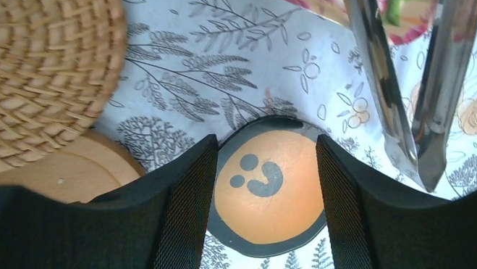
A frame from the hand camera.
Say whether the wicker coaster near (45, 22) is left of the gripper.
yep

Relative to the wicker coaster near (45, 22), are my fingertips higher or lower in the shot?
The fingertips are lower in the shot.

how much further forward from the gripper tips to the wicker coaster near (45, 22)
0.8 cm from the fingertips.

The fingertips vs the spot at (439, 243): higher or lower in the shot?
The fingertips are higher in the shot.

